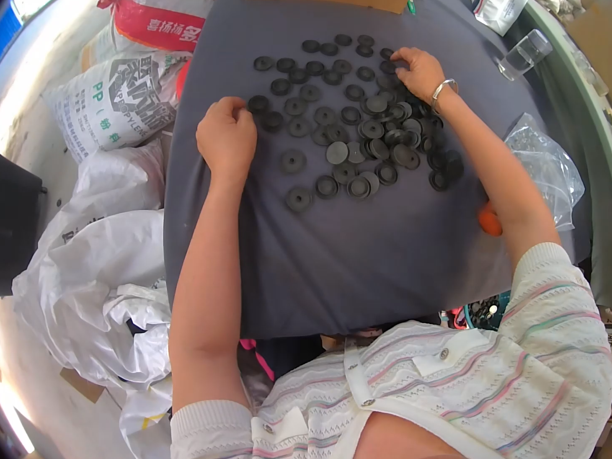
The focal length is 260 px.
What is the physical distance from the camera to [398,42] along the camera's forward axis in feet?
1.353

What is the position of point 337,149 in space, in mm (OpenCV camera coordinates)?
(42, -110, 341)

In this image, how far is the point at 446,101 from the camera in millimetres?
293

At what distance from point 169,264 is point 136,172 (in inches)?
18.83

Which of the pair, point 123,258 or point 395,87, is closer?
point 395,87

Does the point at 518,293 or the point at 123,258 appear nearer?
the point at 518,293

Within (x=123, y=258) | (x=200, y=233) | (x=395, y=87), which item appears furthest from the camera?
(x=123, y=258)

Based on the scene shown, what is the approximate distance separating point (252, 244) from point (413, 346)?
231 mm

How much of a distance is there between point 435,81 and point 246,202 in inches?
12.57

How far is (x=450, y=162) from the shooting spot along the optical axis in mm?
362

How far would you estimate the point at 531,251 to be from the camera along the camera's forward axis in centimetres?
19.5

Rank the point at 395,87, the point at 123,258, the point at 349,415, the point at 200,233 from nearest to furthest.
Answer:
the point at 349,415 → the point at 200,233 → the point at 395,87 → the point at 123,258

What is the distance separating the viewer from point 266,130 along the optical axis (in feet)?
1.160

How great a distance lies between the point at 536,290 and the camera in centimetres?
16.5

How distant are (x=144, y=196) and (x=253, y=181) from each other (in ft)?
1.584

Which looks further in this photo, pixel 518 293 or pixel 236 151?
pixel 236 151

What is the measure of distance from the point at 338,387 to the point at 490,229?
0.332m

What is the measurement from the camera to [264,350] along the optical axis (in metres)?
0.379

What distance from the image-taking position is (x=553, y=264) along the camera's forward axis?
0.162 m

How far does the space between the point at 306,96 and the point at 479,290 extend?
1.374 ft

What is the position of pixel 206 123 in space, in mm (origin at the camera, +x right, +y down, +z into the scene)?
(-127, -129, 284)

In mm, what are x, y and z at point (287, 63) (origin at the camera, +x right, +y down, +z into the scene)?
(-40, -281, 373)

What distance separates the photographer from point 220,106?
0.935 ft
